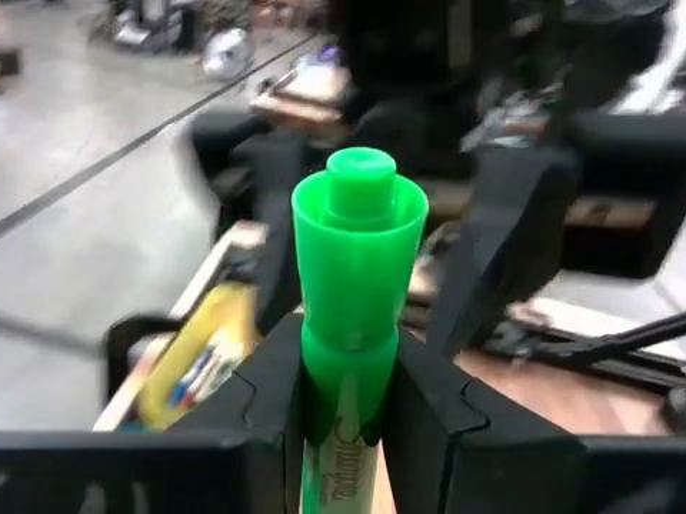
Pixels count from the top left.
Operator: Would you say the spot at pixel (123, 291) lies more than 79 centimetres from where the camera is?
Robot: Yes
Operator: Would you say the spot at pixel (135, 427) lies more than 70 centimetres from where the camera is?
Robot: No
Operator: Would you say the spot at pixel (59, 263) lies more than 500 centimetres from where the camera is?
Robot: No
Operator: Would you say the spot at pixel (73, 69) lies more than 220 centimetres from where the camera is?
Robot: Yes
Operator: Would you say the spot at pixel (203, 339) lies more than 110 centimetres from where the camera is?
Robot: No
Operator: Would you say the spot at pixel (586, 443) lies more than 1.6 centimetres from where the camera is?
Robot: Yes
